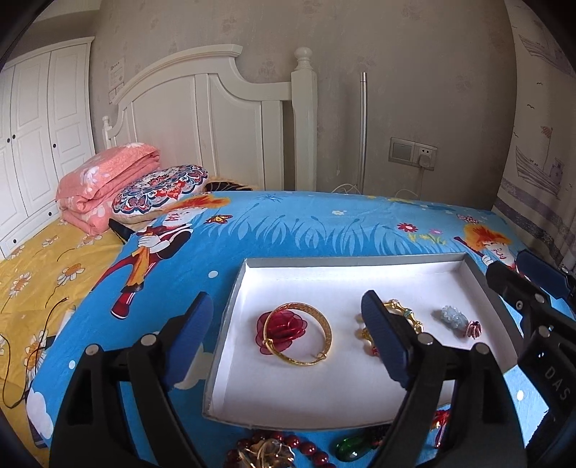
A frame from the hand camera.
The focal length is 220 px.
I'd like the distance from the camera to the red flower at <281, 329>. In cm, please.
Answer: 17.4 centimeters
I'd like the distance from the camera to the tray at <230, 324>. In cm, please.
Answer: 18.0 centimeters
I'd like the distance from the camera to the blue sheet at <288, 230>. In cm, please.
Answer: 34.9 centimeters
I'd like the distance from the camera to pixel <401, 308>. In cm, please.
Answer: 19.9 centimeters
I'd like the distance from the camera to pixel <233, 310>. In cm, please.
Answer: 19.2 centimeters
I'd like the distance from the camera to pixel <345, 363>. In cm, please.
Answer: 16.3 centimeters
